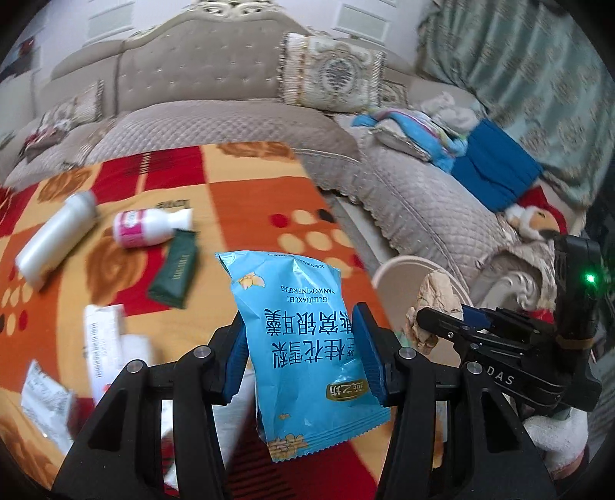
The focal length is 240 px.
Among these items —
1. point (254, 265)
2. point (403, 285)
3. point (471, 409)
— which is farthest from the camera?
point (403, 285)

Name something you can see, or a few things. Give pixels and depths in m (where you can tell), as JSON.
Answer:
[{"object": "quilted beige sofa", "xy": [200, 77], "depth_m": 1.036}, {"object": "printed paper slip", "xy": [46, 400]}, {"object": "blue snack packet", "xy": [307, 339], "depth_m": 0.102}, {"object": "pink label", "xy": [133, 229], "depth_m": 0.236}, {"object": "white box", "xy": [102, 339]}, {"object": "long white bottle", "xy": [53, 239]}]

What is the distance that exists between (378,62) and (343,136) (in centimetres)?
75.0

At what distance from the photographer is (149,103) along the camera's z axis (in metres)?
1.031

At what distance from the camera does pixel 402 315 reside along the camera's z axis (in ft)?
1.829

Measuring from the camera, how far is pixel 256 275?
106 mm

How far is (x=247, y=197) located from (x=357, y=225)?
88.3 centimetres

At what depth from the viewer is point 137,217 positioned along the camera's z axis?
9.42 inches

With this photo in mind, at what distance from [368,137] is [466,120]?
23.09 inches

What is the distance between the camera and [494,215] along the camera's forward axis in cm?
75.5

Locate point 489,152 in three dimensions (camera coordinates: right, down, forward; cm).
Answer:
(90.0, -48.2, 81.6)

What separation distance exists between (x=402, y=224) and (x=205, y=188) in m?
0.789

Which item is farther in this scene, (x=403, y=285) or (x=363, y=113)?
(x=363, y=113)

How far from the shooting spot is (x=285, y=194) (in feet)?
1.297

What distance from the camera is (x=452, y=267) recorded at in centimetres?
67.1

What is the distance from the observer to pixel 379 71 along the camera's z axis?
47.36 inches

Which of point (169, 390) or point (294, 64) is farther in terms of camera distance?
point (294, 64)

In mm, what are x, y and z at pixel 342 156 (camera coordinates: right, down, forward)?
(189, -474, 1110)
